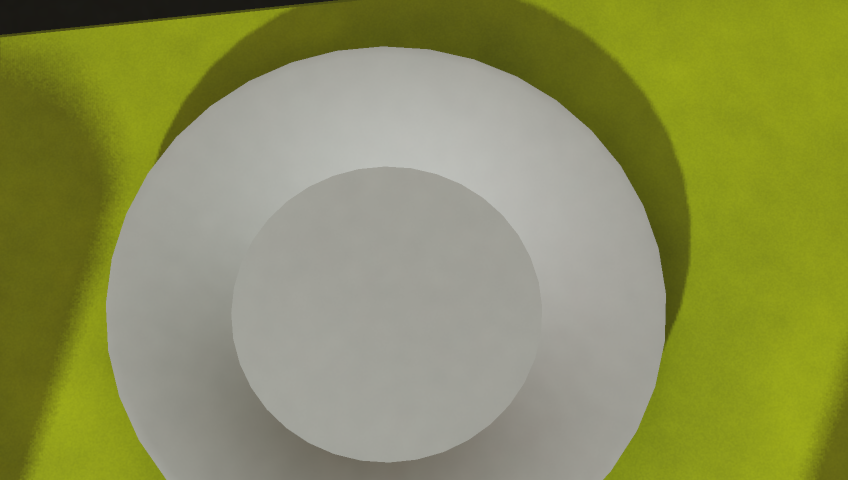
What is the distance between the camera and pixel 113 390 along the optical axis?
0.58 m

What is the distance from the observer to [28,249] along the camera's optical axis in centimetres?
59.5

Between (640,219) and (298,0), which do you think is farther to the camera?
(298,0)

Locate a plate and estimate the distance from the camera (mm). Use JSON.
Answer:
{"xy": [386, 282], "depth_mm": 587}

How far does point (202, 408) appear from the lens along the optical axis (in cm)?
56.6

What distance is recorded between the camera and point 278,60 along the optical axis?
618mm

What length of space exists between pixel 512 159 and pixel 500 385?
74 millimetres

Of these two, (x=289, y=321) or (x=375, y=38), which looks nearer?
(x=289, y=321)

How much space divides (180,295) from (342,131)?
75mm

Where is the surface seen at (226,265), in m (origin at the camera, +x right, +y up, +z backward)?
(-0.062, -0.008, -0.587)

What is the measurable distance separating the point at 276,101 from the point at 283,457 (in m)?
0.12

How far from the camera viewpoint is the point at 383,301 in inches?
23.03

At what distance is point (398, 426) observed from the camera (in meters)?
0.57

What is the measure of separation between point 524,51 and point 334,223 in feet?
0.29

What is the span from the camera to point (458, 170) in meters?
0.60

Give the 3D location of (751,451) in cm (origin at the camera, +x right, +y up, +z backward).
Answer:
(10.1, -6.5, -57.3)

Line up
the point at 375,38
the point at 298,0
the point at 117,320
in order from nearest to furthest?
the point at 117,320 → the point at 375,38 → the point at 298,0

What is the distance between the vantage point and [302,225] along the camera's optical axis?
59.4cm
